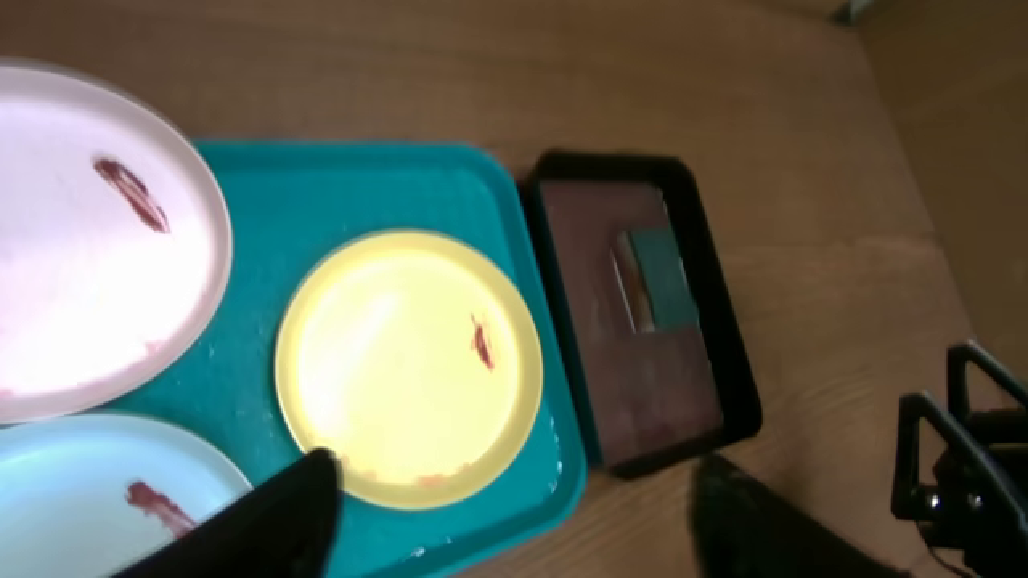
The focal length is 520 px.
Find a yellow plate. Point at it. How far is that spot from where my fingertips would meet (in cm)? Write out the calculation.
Where the fingertips would meet: at (511, 475), depth ≈ 9.5 cm
Yellow plate: at (408, 368), depth ≈ 36.7 cm
Forward = object depth − fingertip depth = 36.7 − 9.5 = 27.2 cm
Right of the fingertips ≈ -7.5 cm
Down from the fingertips ≈ 2.1 cm
Straight-line distance = √(forward² + right² + down²) = √(27.2² + (-7.5)² + 2.1²) = 28.3 cm
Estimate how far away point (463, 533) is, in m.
0.357
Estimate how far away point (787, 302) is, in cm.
60.2
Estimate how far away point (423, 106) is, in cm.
43.7
